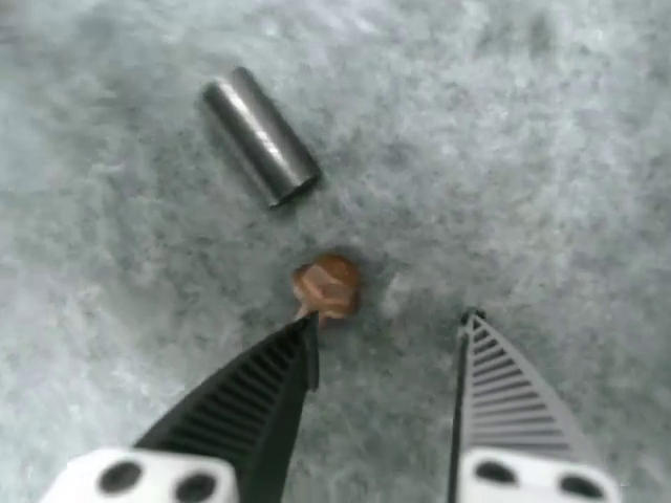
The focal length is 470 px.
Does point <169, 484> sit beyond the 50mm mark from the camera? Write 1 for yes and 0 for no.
1
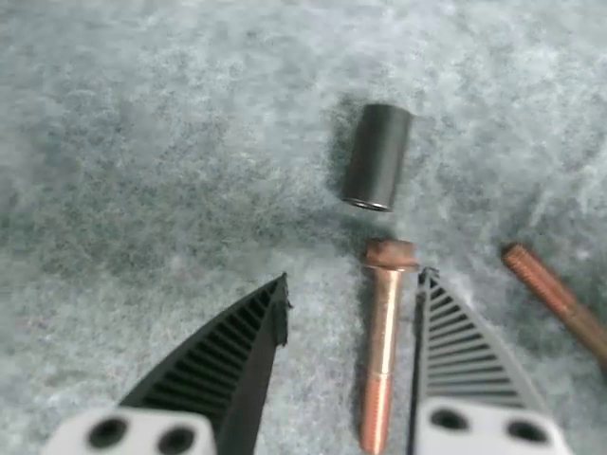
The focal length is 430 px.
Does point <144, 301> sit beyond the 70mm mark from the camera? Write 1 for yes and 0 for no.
1
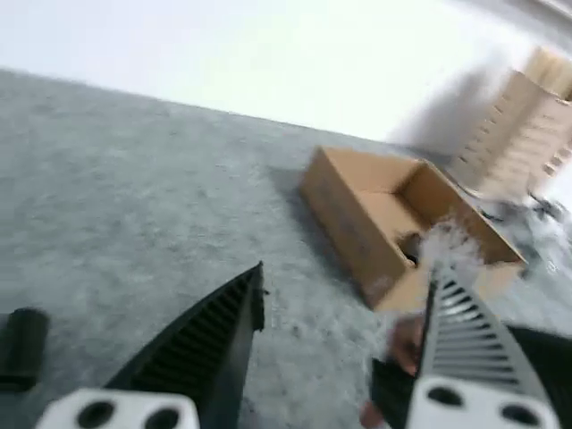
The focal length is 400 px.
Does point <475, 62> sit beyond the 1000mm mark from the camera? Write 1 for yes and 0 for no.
0
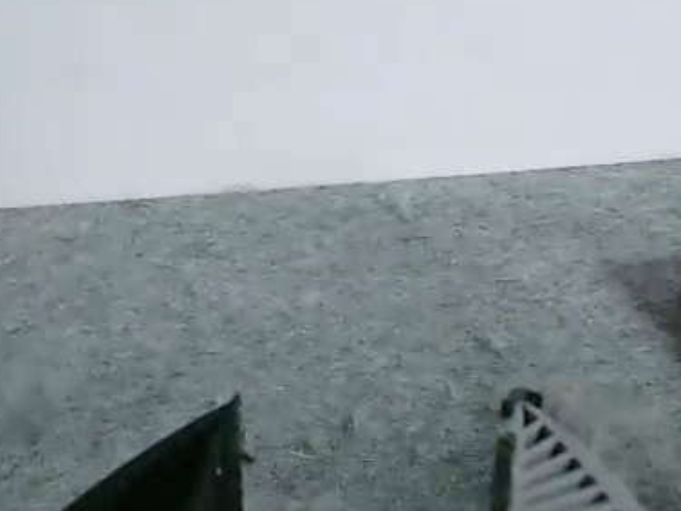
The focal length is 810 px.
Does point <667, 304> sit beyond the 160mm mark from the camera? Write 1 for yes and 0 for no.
1
